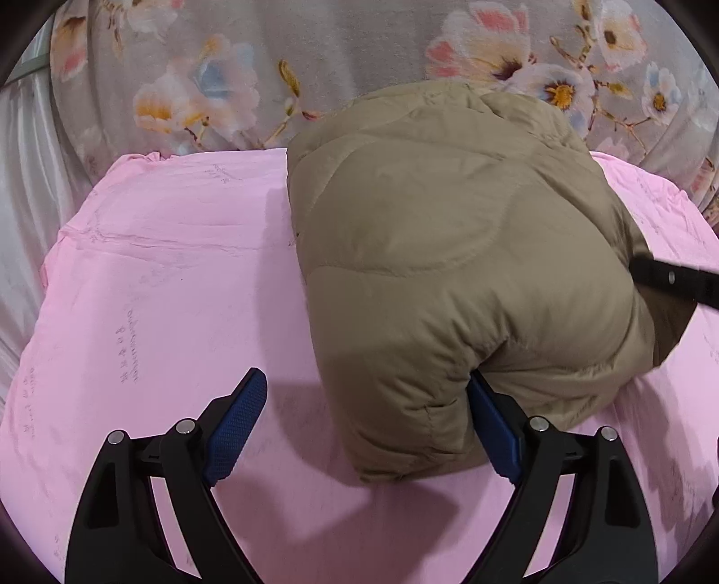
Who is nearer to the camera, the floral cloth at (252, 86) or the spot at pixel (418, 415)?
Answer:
The nearer one is the spot at pixel (418, 415).
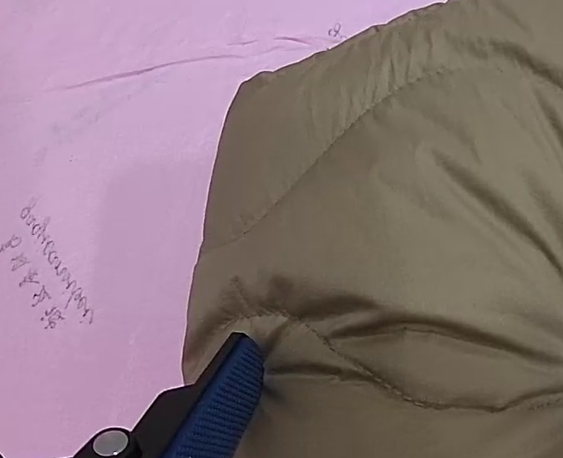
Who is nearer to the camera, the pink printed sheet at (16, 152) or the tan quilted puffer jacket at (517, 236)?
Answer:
The nearer one is the tan quilted puffer jacket.
